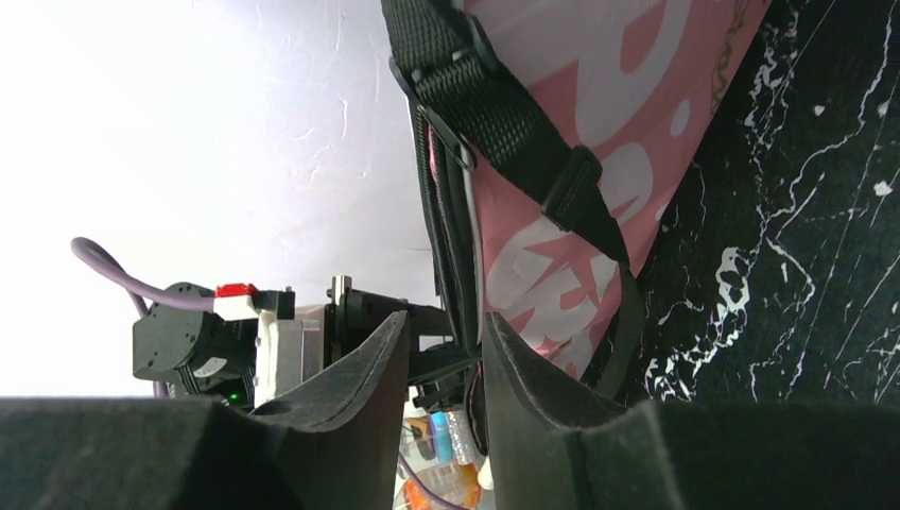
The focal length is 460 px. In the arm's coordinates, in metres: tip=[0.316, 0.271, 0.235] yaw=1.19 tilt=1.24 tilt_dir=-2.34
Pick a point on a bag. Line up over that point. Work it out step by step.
Bag: pixel (560, 106)
Where the gripper would land: (878, 227)
Error right in the picture ≈ -0.017 m
Error up in the picture ≈ 0.061 m
Picture right, in the arm's axes = (cos(yaw), sin(yaw)) = (cos(1.19), sin(1.19)) = (0.372, 0.928)
Picture up, in the arm's axes = (-sin(yaw), cos(yaw)) = (-0.928, 0.372)
Move = error right × picture right + error up × picture up = -0.017 × (0.372, 0.928) + 0.061 × (-0.928, 0.372) = (-0.063, 0.007) m
New position = tip + move = (0.316, 0.271) + (-0.063, 0.007) = (0.253, 0.278) m
Distance to move = √((-0.063)² + 0.007²) = 0.063 m
Lined up to begin with (within 0.02 m)? 0.063 ≥ 0.02, so no
